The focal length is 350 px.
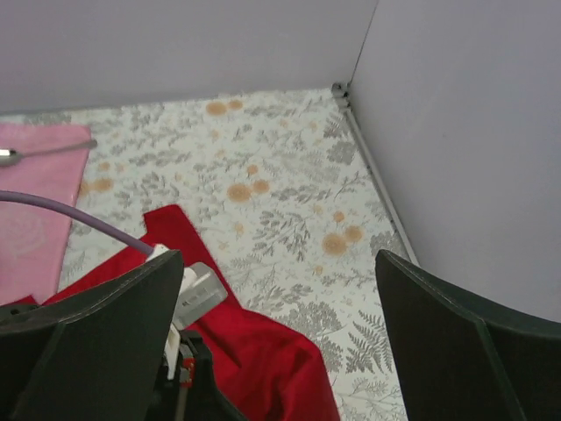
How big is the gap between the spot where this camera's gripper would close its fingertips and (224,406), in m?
0.176

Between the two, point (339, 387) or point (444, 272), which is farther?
point (444, 272)

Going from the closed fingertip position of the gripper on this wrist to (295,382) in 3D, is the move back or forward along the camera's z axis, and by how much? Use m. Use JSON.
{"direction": "forward", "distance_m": 0.262}

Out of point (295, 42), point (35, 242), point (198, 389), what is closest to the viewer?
point (198, 389)

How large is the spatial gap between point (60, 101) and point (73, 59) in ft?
0.316

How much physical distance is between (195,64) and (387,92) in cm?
36.1

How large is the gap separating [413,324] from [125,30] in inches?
25.09

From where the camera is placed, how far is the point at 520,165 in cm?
39.2

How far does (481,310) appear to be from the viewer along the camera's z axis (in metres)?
0.083

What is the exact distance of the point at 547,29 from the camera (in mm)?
343

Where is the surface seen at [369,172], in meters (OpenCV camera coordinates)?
(0.170, -0.080, 0.660)

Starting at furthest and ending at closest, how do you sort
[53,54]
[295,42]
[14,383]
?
1. [295,42]
2. [53,54]
3. [14,383]

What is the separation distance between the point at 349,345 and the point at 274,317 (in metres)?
0.112

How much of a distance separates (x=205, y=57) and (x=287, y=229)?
0.356m

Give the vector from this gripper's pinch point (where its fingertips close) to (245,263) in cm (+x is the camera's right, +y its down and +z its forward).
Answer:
(-5.2, 5.6, 37.8)

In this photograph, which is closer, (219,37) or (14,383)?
(14,383)

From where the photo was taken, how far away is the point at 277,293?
51.0 cm

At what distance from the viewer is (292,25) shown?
0.622 meters

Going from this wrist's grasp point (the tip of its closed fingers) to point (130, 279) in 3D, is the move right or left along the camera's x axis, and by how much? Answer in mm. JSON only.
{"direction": "left", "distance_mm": 46}

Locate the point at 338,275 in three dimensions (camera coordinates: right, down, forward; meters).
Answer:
(0.090, 0.095, 0.536)

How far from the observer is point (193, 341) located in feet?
0.842

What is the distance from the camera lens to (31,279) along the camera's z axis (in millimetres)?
472

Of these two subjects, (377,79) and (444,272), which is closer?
(444,272)

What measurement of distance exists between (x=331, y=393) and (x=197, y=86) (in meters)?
0.587

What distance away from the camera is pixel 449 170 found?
0.502 metres

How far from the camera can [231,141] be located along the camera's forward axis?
64.3 cm

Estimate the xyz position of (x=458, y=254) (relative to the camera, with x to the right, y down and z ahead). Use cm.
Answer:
(26.4, 6.0, 51.0)
